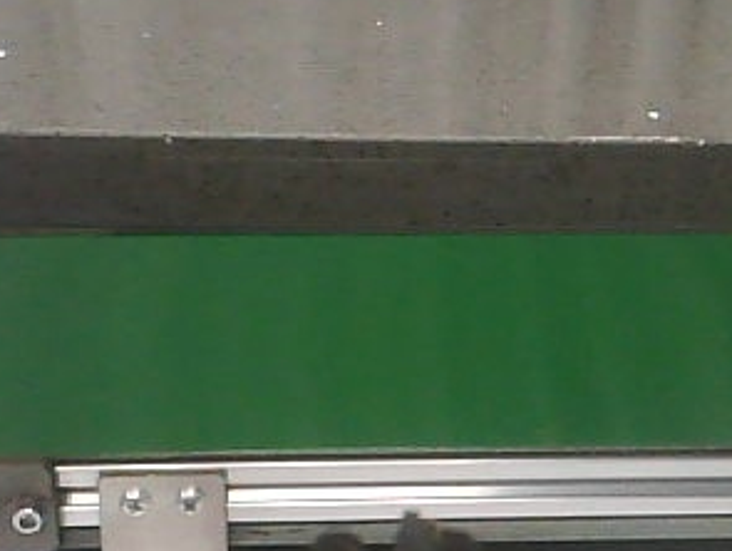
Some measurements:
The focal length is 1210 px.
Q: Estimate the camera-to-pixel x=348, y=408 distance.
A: about 34.9 cm
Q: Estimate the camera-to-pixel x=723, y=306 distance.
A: about 41.2 cm
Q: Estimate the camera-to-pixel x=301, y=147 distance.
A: about 49.5 cm
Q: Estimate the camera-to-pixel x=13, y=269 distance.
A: about 42.9 cm
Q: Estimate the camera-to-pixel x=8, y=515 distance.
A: about 31.9 cm
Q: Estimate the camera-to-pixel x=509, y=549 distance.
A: about 40.1 cm
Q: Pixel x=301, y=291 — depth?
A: about 41.8 cm
